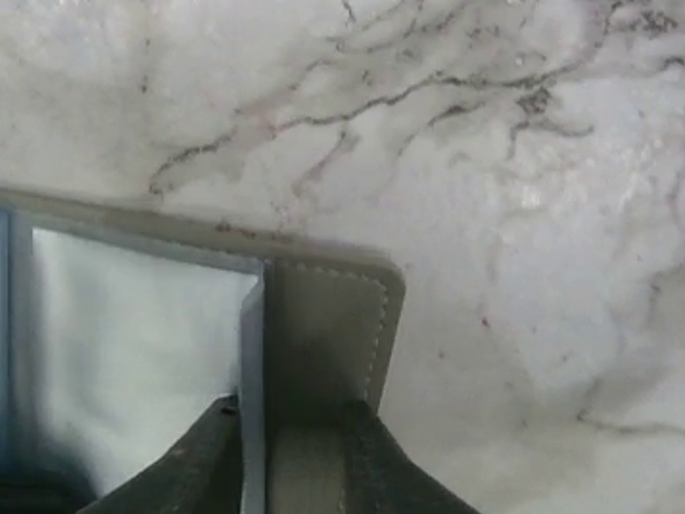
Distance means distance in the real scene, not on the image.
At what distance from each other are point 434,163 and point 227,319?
0.05m

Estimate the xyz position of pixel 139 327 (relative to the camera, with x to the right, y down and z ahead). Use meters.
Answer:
(-0.041, 0.014, 0.151)

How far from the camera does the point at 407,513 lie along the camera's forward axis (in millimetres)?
87

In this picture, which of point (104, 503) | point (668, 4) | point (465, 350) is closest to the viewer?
point (104, 503)

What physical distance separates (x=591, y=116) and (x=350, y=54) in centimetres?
4.5

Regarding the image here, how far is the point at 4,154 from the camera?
0.467ft

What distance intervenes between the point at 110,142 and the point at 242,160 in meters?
0.03

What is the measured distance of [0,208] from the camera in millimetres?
145

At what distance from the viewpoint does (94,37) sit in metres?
0.14

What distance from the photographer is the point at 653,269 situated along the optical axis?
14.7 cm

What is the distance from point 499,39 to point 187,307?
77 millimetres

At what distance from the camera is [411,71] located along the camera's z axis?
0.14 m

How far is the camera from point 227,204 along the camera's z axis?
0.474ft

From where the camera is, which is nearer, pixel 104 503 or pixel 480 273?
pixel 104 503

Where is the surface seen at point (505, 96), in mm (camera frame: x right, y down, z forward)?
(29, -28, 138)

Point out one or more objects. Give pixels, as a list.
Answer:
- clear sleeve (137, 355)

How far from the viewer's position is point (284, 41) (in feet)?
0.44

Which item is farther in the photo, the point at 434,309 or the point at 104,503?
the point at 434,309
